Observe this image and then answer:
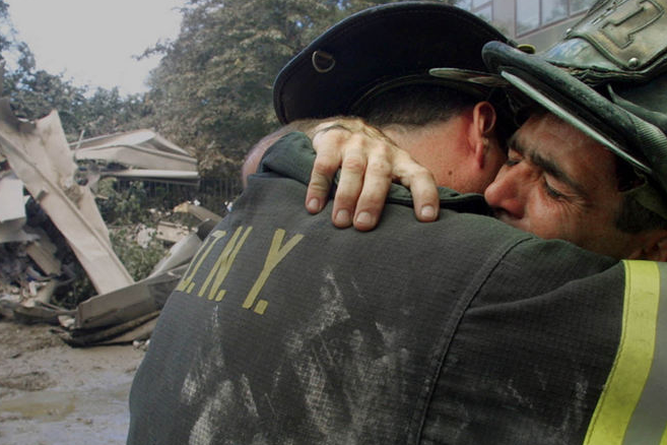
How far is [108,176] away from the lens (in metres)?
15.0

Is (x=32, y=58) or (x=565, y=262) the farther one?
(x=32, y=58)

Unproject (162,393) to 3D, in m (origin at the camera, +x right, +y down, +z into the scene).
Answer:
(-0.26, 0.26, 1.15)

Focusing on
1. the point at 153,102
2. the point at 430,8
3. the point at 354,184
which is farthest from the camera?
the point at 153,102

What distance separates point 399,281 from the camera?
0.95 meters

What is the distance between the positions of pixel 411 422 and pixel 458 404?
0.19 ft

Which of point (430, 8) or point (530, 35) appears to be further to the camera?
point (530, 35)

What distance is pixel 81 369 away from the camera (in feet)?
24.1

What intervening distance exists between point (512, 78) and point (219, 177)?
18.5 meters

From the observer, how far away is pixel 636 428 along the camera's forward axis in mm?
836

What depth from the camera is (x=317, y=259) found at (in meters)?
1.04

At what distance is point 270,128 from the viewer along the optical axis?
19.2m

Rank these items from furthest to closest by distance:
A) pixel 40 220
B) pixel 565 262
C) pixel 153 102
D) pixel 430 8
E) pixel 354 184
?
1. pixel 153 102
2. pixel 40 220
3. pixel 430 8
4. pixel 354 184
5. pixel 565 262

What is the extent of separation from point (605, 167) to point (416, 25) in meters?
0.47

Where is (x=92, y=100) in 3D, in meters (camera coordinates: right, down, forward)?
(-7.77, -3.94, 25.24)

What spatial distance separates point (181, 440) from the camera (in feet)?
3.53

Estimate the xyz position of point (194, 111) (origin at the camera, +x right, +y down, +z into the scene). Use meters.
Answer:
(-3.58, -2.85, 20.07)

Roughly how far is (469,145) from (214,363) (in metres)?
0.70

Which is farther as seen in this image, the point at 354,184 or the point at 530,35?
the point at 530,35

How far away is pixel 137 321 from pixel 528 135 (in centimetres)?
761

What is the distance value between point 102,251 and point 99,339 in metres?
2.11

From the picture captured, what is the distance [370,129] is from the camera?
1.43 metres

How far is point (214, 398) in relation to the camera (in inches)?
40.9
